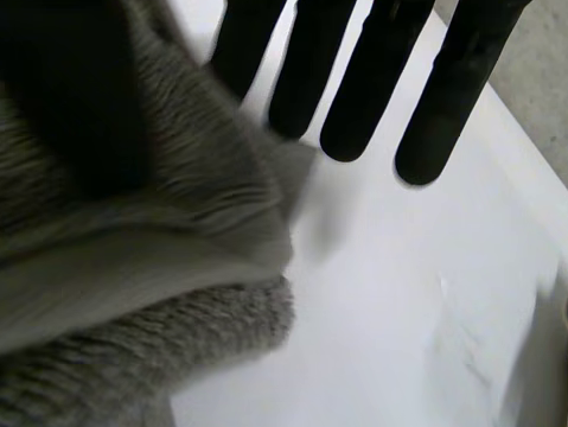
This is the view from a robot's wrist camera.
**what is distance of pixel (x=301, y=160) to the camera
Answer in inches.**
7.6 in

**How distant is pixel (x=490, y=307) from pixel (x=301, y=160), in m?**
0.129 m

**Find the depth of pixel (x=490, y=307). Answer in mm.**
243 mm

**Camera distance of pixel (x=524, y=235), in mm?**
335 mm

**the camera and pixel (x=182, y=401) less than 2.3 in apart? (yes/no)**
no

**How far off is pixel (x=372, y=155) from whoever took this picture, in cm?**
23.7 cm

